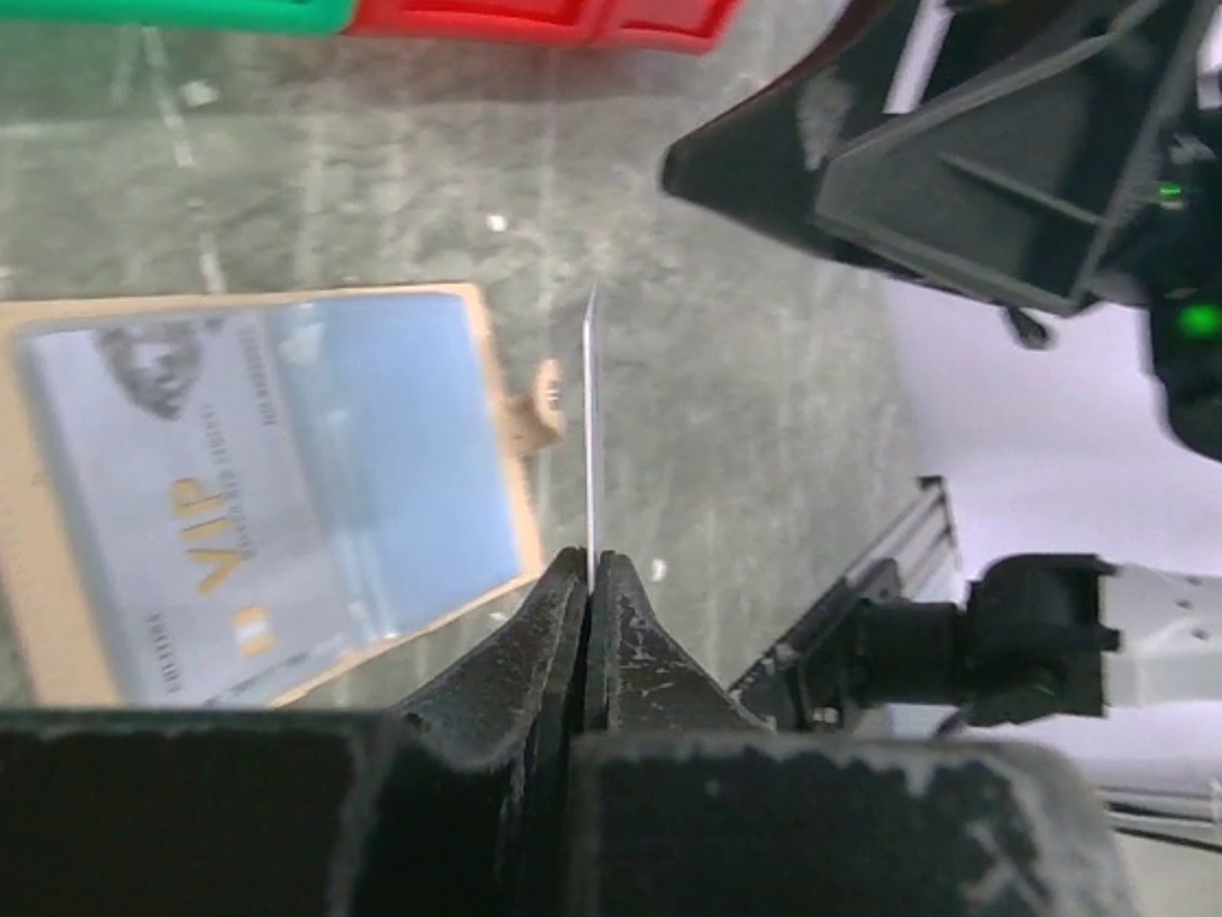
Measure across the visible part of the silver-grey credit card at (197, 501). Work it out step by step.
True span ~ 5.8 cm
Edges: (74, 539), (302, 469)
Apparent span = sqrt((302 - 74)**2 + (539 - 469)**2) = 239 px
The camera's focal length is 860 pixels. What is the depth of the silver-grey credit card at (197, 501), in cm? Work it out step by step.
Depth = focal length * true span / apparent span = 860 * 5.8 / 239 = 20.9 cm
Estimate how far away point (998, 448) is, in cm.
75.8
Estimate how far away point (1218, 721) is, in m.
0.715
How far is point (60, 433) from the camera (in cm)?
18.3
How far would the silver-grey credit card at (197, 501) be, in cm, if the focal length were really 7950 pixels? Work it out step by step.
Depth = focal length * true span / apparent span = 7950 * 5.8 / 239 = 192.9 cm
